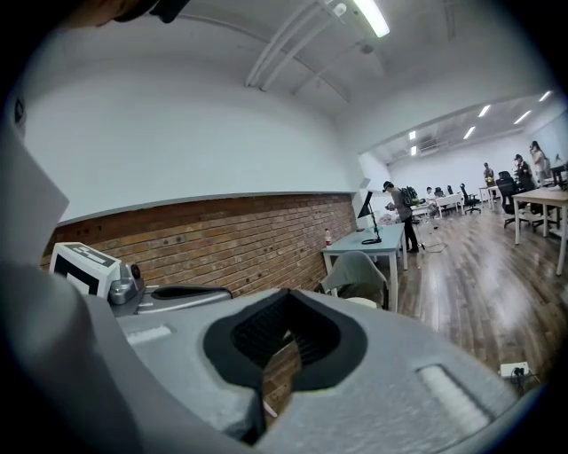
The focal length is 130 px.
- what depth is the chair at pixel (355, 270) at
(a) 0.99 metres
(b) 2.07 metres
(c) 1.43 metres
- a
- How far is the spot at pixel (256, 142) from me, looking through this camera?
(a) 1.04 metres
(b) 0.38 metres
(c) 1.74 metres
(d) 0.63 metres
- a
- distance from camera to the spot at pixel (402, 169)?
(a) 7.08 metres
(b) 4.44 metres
- b
